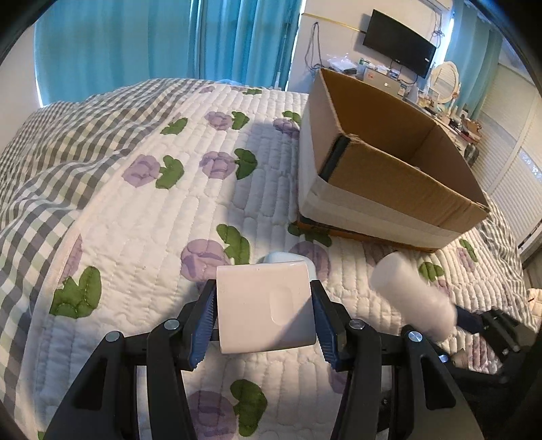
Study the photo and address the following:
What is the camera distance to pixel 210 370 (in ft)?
0.38

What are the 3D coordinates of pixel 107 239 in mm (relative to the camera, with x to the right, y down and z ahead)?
(-107, 5, 114)

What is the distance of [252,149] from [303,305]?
20.0 cm

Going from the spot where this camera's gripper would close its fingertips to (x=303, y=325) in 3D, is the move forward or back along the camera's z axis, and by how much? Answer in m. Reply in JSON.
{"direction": "back", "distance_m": 0.032}

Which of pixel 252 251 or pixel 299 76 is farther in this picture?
pixel 299 76

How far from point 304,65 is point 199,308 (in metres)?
2.06

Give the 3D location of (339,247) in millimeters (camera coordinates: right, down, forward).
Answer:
(79, 16, 204)

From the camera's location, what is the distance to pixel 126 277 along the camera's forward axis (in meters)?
0.11

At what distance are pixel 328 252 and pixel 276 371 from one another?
0.398 feet

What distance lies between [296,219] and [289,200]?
0.02m

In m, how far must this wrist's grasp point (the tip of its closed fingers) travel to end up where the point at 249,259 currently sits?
0.05

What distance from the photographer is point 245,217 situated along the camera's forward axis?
193 mm

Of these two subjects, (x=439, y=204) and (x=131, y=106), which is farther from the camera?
(x=131, y=106)

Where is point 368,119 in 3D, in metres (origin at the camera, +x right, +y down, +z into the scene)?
(0.158, -0.169, 0.251)

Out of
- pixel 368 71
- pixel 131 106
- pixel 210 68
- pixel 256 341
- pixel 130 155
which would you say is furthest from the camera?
pixel 210 68

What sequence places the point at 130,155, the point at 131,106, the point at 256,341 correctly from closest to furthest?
the point at 256,341
the point at 130,155
the point at 131,106

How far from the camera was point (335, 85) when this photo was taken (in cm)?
21.7

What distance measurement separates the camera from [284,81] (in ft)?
5.22

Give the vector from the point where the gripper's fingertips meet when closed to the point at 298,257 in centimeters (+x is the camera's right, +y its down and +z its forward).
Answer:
(3.1, -1.3, 4.6)

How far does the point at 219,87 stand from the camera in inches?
12.86

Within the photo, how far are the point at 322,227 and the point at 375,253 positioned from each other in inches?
2.88

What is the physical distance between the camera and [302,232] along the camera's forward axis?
20.7 centimetres

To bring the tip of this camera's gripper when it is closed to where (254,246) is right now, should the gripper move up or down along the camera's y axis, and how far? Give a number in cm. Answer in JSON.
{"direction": "up", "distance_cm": 2.2}

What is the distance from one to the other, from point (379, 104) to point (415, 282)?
0.838 ft

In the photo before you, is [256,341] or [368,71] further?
[368,71]

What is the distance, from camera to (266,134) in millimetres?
265

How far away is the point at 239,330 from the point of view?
99 millimetres
